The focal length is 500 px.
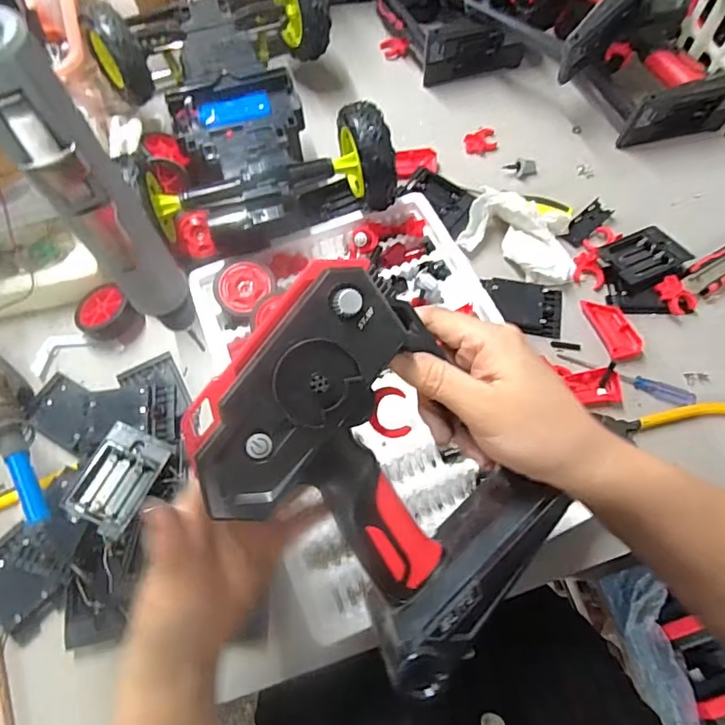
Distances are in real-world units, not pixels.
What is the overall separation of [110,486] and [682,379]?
0.52 m

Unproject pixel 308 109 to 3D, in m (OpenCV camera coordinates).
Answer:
(-0.066, -0.313, 0.622)

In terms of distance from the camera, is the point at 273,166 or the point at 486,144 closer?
the point at 273,166

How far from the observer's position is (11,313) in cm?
51.5

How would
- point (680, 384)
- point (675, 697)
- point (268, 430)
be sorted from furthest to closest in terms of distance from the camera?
point (675, 697)
point (680, 384)
point (268, 430)

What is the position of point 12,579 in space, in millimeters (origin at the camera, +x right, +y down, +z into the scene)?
(-280, 174, 402)

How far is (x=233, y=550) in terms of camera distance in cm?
28.6

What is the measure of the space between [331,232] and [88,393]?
0.28 meters

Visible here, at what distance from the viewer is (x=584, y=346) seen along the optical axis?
1.597ft

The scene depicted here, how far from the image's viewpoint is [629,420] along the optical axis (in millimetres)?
455

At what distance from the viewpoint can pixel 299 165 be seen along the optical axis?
0.46 meters

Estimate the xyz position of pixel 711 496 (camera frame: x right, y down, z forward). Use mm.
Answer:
(185, 71, 266)

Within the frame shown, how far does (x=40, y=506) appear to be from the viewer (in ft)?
1.13

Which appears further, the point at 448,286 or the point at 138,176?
the point at 448,286

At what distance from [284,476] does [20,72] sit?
18.7cm

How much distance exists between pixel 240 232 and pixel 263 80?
192mm

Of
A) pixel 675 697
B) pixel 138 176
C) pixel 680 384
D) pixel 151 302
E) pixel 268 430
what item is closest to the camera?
pixel 268 430

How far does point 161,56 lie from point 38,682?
0.63 m

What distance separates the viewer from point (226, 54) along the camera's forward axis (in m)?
0.53

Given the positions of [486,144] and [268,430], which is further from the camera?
[486,144]

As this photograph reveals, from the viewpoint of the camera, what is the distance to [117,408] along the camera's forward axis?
43.8cm

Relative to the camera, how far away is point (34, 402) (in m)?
0.47

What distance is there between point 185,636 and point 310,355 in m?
0.16
